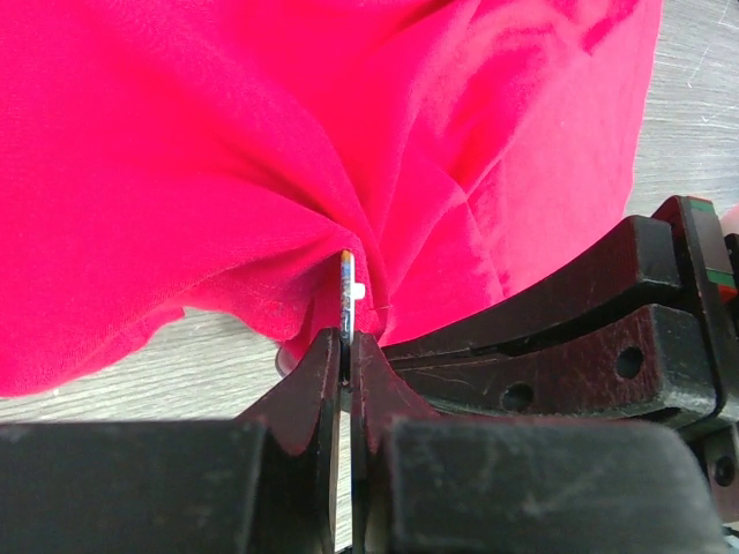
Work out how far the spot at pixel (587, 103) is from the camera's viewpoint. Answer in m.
around 0.375m
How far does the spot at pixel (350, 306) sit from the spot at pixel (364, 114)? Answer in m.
around 0.125m
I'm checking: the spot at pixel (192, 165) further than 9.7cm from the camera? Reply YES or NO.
YES
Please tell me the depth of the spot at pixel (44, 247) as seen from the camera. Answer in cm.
around 17.3cm
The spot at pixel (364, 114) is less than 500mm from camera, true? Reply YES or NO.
YES
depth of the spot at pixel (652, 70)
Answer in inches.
around 16.6in
